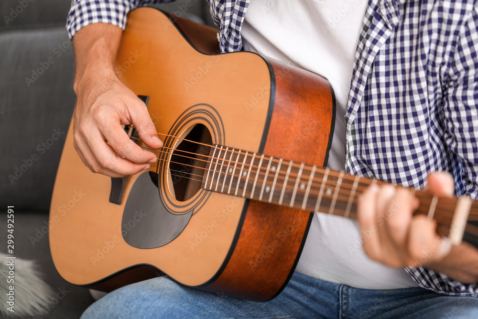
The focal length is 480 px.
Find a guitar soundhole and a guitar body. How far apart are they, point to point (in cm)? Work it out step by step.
Guitar soundhole: at (190, 162), depth ≈ 66.5 cm
Guitar body: at (205, 215), depth ≈ 58.4 cm
Difference in the image plane ≈ 7.1 cm
Depth difference = 66.5 - 58.4 = 8.1 cm
Distance = √(difference in the image plane² + depth difference²) = √(7.1² + 8.1²) = 10.8 cm
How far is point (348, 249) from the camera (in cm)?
64.7
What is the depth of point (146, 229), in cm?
64.9
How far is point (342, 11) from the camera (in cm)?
61.1
